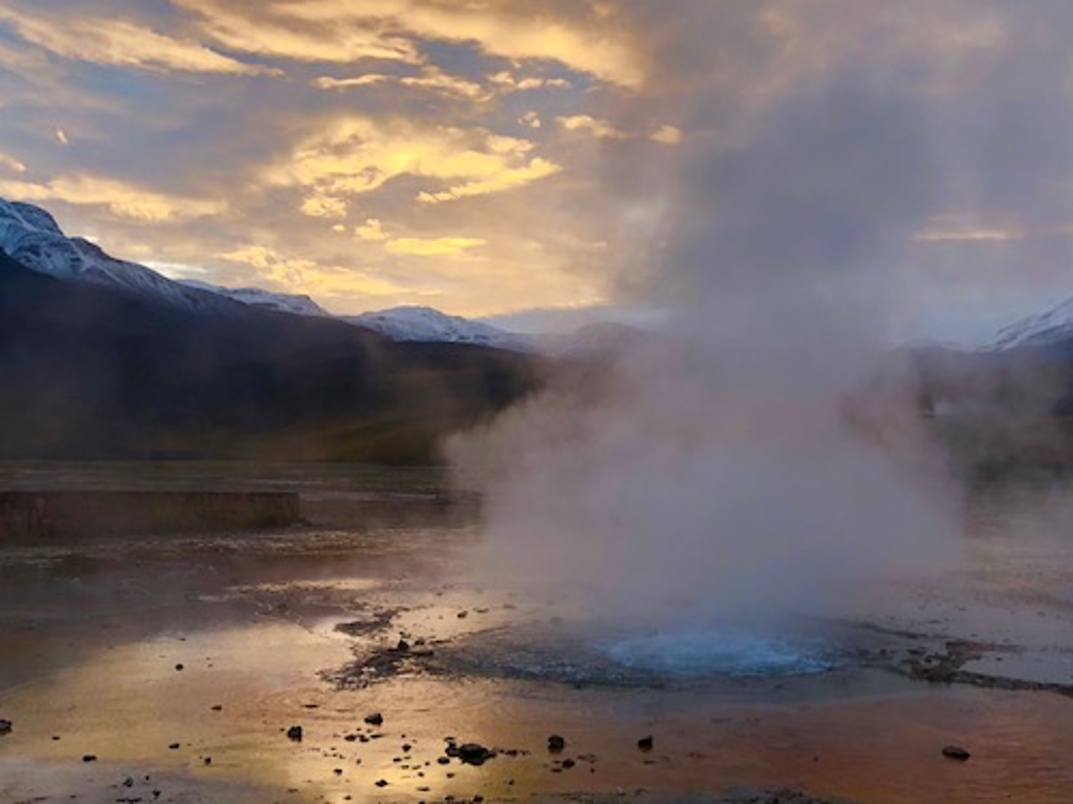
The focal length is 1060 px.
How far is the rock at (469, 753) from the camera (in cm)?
787.9
